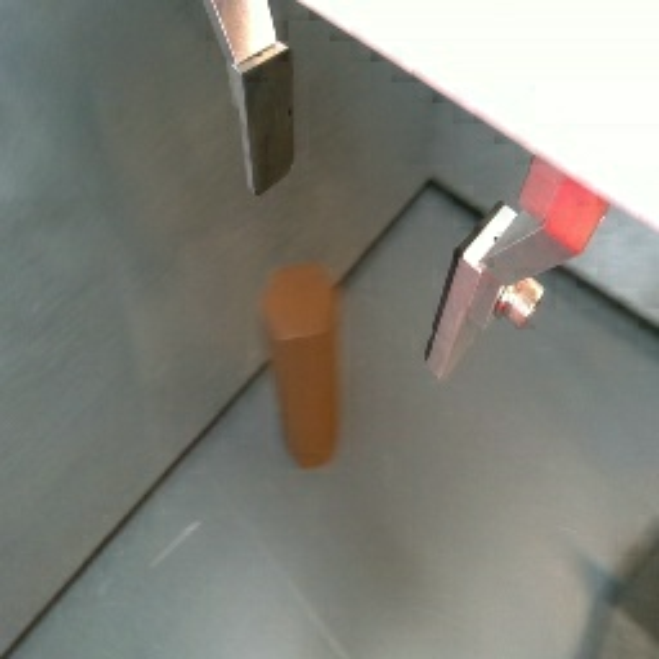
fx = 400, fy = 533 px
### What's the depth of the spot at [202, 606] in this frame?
20.7 cm.

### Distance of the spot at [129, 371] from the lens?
22.1 cm.

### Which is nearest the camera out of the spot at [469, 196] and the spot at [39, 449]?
The spot at [39, 449].

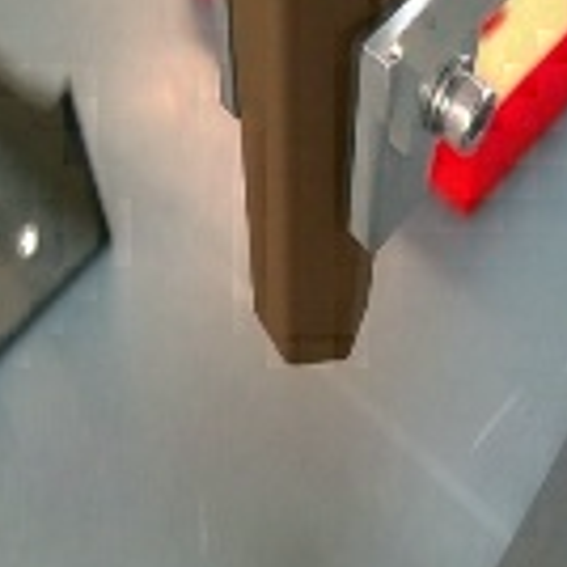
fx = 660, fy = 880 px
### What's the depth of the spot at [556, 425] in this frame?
27.2 cm.

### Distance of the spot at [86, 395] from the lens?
29.0 cm.

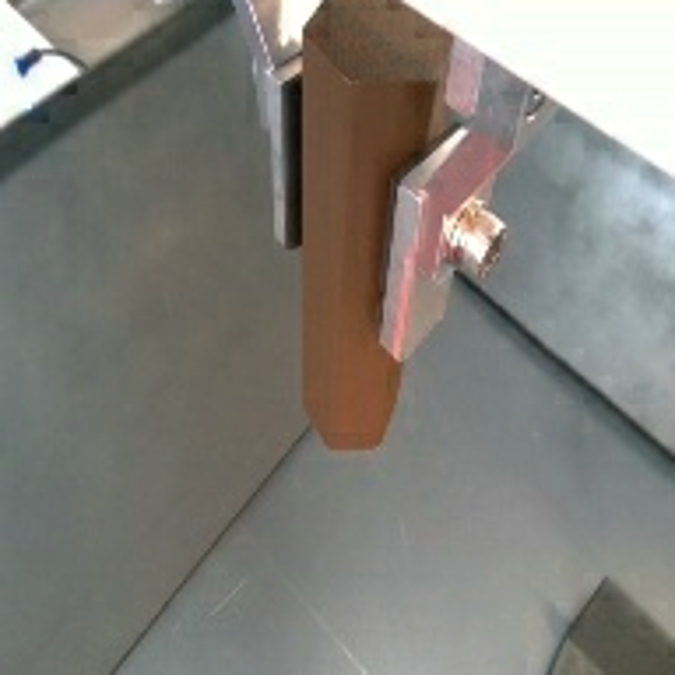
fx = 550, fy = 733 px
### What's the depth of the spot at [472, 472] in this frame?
41.5 cm.

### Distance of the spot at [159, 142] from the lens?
33.4 cm.

